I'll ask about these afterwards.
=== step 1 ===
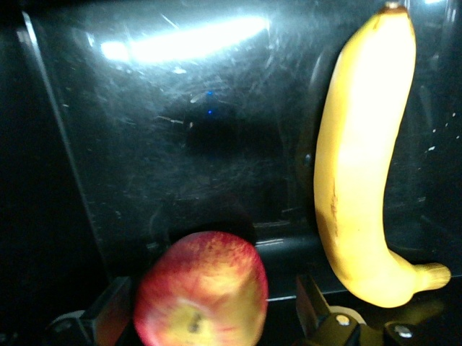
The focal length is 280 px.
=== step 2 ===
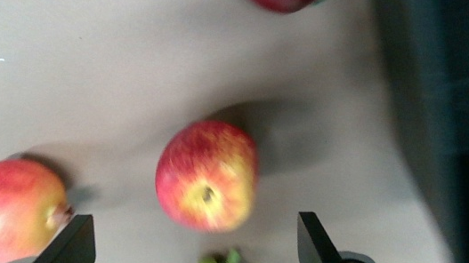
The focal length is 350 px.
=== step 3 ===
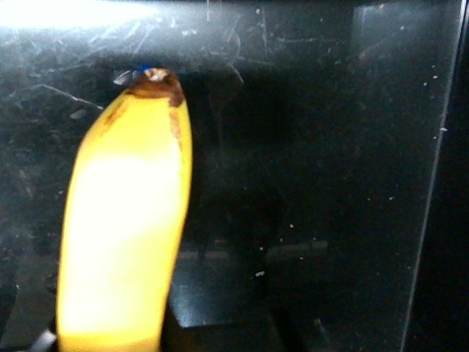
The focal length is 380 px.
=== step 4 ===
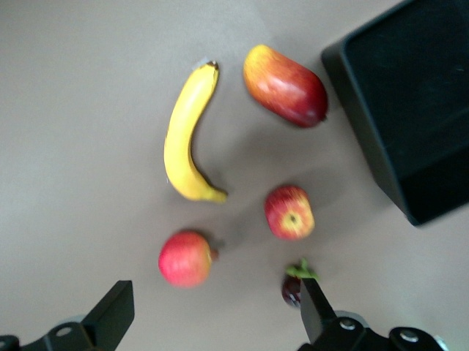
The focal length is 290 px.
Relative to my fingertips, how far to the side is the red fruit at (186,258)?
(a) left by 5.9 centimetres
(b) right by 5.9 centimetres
(a) left by 5.9 centimetres
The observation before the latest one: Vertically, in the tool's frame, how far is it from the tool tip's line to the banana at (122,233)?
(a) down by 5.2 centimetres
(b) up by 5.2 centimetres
(b) up by 5.2 centimetres
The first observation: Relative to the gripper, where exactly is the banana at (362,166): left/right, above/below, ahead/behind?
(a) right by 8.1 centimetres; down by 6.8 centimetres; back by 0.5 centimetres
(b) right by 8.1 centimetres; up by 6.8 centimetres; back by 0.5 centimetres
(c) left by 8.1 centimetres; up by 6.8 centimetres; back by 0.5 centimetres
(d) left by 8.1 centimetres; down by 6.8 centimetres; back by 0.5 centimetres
(b) right by 8.1 centimetres; up by 6.8 centimetres; back by 0.5 centimetres
